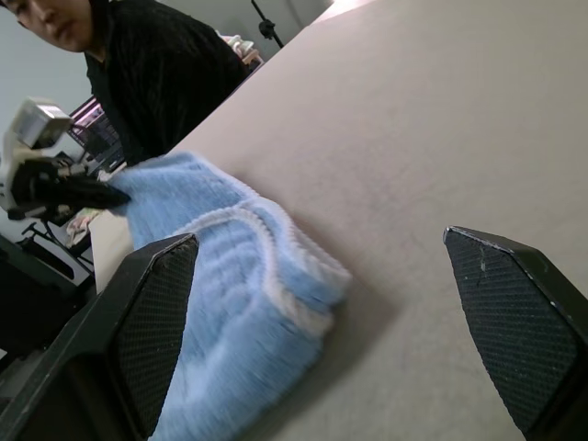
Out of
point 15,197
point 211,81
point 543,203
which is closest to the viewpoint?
point 543,203

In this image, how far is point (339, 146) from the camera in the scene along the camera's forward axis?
29.1 centimetres

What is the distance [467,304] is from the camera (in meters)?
0.09

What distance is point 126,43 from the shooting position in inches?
33.92

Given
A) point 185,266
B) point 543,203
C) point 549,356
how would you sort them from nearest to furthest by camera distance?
point 549,356
point 185,266
point 543,203

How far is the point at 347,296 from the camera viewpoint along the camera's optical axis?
0.18m

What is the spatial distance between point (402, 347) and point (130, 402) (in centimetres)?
11.2

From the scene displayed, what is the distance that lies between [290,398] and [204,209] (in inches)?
6.91

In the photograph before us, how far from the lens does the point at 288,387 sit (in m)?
0.16

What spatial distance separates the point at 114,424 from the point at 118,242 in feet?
1.50

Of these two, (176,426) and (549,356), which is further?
(176,426)

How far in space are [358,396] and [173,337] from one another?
0.302 ft

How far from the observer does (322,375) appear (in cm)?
15.6

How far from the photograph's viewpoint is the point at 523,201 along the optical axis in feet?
0.52

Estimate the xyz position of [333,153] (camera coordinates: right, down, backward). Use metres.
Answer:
(0.036, -0.053, -0.288)

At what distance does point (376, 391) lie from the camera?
0.14 m

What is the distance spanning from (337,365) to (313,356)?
0.01 meters

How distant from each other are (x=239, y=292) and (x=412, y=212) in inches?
4.01

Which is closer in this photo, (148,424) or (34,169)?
(148,424)

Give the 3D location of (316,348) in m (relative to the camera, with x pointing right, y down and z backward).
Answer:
(0.012, 0.055, -0.154)

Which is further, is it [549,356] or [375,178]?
[375,178]

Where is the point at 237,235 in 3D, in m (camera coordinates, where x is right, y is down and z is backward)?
(-0.032, 0.010, -0.228)

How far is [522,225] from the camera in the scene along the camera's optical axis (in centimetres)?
15.1
